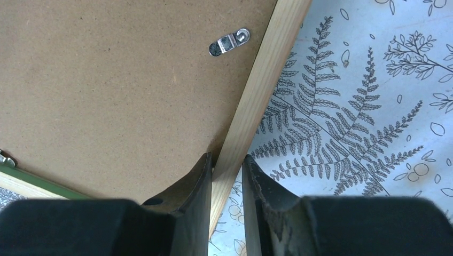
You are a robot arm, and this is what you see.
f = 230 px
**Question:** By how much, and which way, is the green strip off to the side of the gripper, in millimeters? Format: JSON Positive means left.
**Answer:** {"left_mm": 160}

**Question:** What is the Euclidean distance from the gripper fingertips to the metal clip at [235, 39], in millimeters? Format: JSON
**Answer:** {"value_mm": 72}

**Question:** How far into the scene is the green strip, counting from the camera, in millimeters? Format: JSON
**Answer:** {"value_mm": 175}

